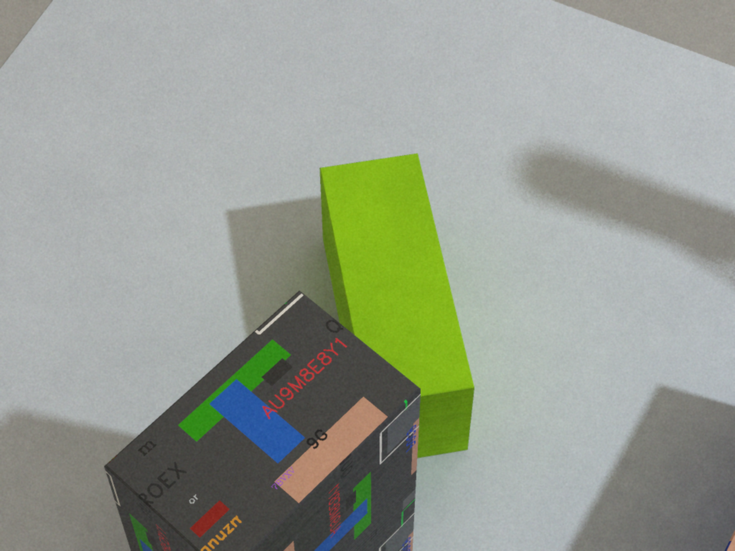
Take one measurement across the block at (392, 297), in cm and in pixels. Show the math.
True size ≈ 14.0 cm
Opposite edges: (360, 161), (431, 455)
Apparent size = √((431 - 360)² + (455 - 161)²) = 302 px
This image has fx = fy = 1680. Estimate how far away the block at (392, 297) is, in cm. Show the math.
Distance = focal length · true size / apparent size = 1680 · 14.0 / 302 = 77.9 cm
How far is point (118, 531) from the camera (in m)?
0.758
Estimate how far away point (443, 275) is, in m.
0.755
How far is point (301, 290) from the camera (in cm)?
82.4
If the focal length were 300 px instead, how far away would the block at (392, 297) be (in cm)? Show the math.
Distance = focal length · true size / apparent size = 300 · 14.0 / 302 = 13.9 cm
